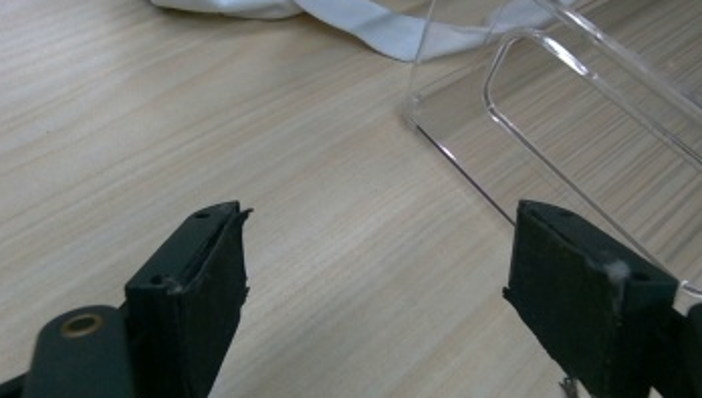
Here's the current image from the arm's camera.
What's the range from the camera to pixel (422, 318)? 145 millimeters
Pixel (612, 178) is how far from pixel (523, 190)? 42 millimeters
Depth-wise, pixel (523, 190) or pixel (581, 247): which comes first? pixel (581, 247)
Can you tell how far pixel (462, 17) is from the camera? 229 millimeters
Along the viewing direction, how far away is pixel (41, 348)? 60 millimeters
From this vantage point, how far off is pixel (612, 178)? 185 millimeters
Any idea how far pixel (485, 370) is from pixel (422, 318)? 25 millimeters
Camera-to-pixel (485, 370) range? 138 millimeters
